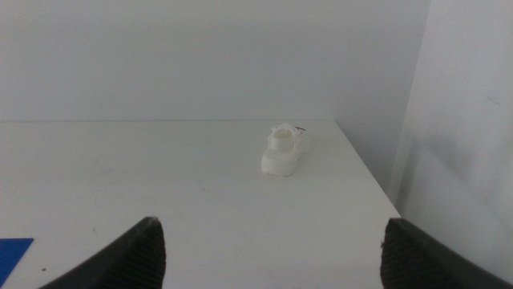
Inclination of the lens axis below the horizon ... 26°
